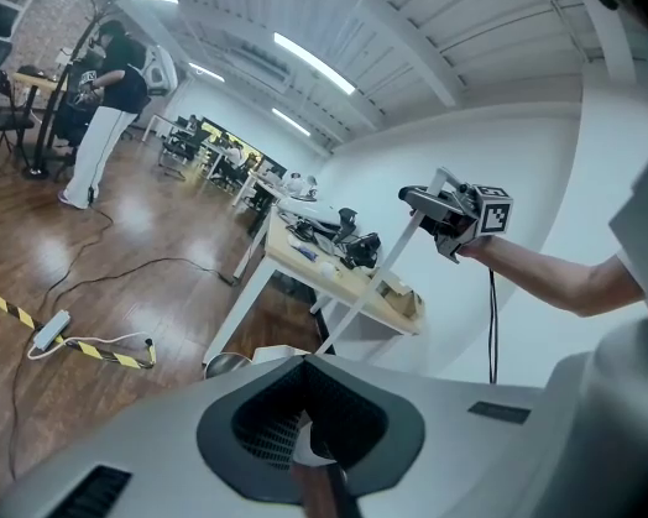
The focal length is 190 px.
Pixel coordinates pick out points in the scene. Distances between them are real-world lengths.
Distance, pixel (259,252) to pixel (176,280)? 4.3 feet
What is the depth value of pixel (259,252)? 7.7 feet
Looking at this photo, what's the depth of pixel (390,177)? 6.9 feet
Give me the range from the camera to pixel (176,280). 3.5 feet
What's the distance to pixel (270,283) from the camera position? 6.2 feet
Let me know the depth of pixel (356,262). 3.9 feet
